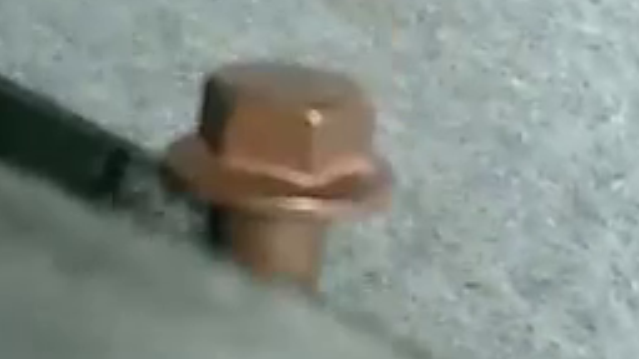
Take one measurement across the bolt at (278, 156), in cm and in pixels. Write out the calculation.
Physical span ≈ 1.5 cm
Endpoints: (202, 92), (347, 215)
Apparent span = √((347 − 202)² + (215 − 92)²) = 190 px
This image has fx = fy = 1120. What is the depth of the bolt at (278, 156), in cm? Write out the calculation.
Distance = focal length × physical span / apparent span = 1120 × 1.5 / 190 = 8.8 cm
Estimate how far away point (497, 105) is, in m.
0.281
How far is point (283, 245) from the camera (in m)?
0.088
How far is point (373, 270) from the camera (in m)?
0.236
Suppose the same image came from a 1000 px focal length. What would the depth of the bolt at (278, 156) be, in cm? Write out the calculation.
Distance = focal length × physical span / apparent span = 1000 × 1.5 / 190 = 7.9 cm
